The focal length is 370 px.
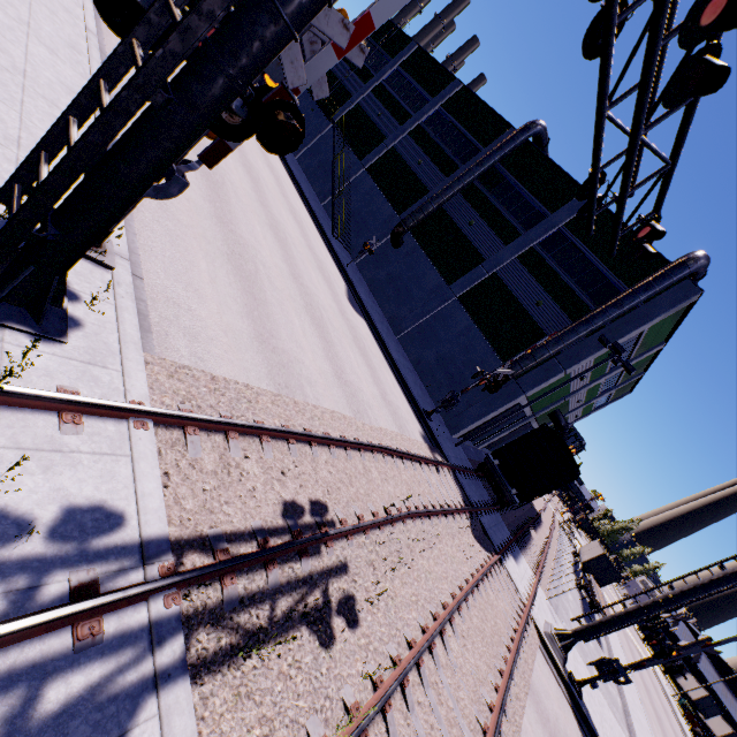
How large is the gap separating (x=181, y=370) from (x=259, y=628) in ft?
13.1

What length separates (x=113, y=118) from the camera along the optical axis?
304 cm

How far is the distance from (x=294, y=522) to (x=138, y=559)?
2.74 meters

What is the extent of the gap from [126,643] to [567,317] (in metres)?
23.6

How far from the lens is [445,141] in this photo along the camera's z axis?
29438 mm

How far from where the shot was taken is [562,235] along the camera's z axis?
76.0ft

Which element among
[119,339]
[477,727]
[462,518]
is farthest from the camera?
[462,518]

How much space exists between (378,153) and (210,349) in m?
30.9

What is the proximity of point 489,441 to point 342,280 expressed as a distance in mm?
17215

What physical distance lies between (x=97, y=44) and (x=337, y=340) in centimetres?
1144

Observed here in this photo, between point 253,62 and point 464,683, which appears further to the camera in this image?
point 464,683

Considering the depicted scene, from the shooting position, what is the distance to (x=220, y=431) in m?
6.00

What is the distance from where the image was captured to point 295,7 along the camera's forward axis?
3.09m

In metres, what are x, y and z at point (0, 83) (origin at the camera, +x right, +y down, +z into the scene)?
(-6.22, -4.82, 6.23)

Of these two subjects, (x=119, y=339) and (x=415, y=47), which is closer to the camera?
(x=119, y=339)

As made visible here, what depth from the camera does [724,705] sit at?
65.3m

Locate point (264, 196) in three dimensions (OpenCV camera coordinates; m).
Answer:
(-5.21, -8.61, 18.44)

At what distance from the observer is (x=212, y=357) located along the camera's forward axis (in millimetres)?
7305

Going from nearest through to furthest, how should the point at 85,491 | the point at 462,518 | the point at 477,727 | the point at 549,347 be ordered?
the point at 85,491, the point at 477,727, the point at 462,518, the point at 549,347

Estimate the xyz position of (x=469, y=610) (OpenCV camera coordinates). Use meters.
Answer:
(2.82, 6.77, 10.30)

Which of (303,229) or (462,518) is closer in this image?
(462,518)

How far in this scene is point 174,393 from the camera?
5617 mm

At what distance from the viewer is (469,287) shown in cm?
2478
